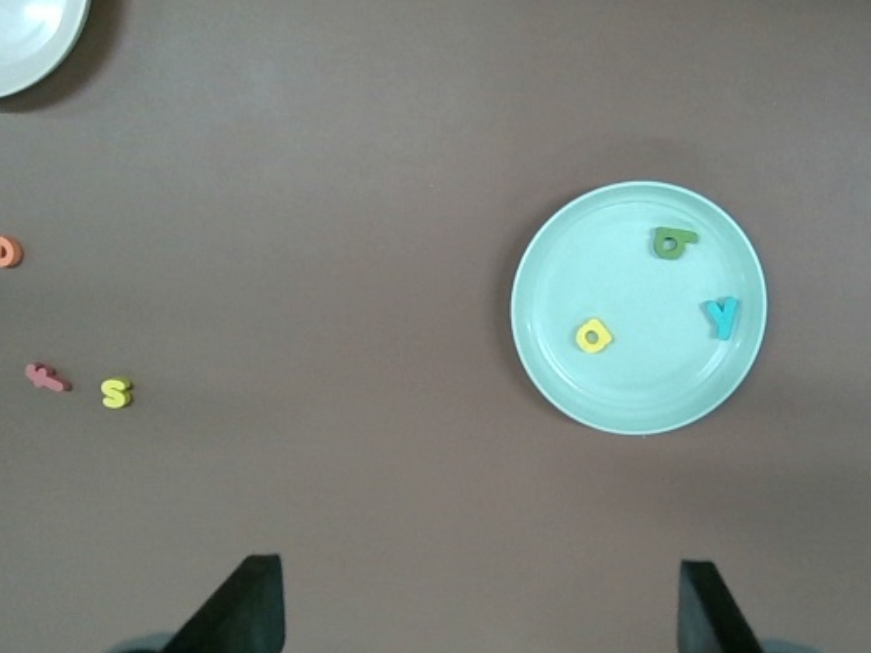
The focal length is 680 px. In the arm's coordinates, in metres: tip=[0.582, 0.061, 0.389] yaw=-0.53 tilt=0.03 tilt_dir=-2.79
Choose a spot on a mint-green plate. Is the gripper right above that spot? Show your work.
Mint-green plate: pixel (590, 264)
Spot straight below the gripper: (522, 338)
Error right in the image ≈ 0.055 m
Error up in the image ≈ 0.058 m
Image right, in the arm's axes = (cos(yaw), sin(yaw)) = (cos(-0.53), sin(-0.53)) = (0.863, -0.506)
Image up, in the arm's axes = (-sin(yaw), cos(yaw)) = (0.506, 0.863)
Move = error right × image right + error up × image up = 0.055 × (0.863, -0.506) + 0.058 × (0.506, 0.863) = (0.077, 0.022) m
Target = tip + move = (0.582, 0.061) + (0.077, 0.022) = (0.659, 0.083) m
Length of the move = √(0.077² + 0.022²) = 0.080 m
Lined up (within 0.02 m)? 0.080 ≥ 0.02, so no
